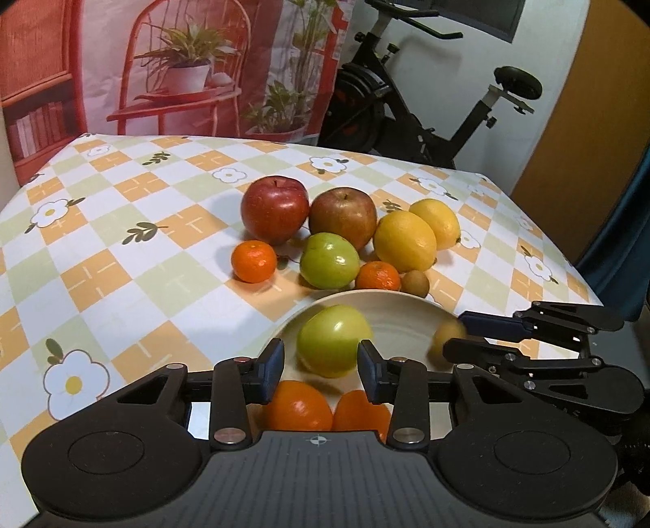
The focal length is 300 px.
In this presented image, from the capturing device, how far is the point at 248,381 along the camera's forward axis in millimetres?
100

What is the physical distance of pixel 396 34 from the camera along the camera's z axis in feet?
3.834

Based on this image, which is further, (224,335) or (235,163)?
(235,163)

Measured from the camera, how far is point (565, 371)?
0.131 meters

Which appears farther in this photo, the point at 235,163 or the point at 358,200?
the point at 235,163

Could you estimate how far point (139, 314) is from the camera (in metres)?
0.201

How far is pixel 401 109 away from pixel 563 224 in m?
0.822

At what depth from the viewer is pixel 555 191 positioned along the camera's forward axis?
2.231 feet

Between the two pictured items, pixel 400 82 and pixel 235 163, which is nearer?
pixel 235 163

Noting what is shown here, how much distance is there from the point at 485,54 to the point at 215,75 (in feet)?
3.899

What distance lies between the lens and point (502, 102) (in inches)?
41.41

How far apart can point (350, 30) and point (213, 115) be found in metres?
0.826

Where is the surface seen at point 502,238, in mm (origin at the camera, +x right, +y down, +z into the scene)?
(285, -56, 408)

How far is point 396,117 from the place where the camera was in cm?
117.6

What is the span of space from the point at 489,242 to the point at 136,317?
1.430 feet

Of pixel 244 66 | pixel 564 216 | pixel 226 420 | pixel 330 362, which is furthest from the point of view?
pixel 244 66

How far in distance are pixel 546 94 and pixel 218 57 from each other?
1.350 metres

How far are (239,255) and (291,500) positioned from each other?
8.16 inches

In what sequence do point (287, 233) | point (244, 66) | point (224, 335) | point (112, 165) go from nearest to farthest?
point (224, 335) → point (287, 233) → point (112, 165) → point (244, 66)

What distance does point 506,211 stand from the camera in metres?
0.493

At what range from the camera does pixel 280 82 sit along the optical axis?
0.960 metres

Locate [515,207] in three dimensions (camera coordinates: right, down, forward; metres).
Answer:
(0.410, -0.141, 0.528)

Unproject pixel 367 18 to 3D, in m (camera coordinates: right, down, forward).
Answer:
(0.225, -1.188, 1.016)
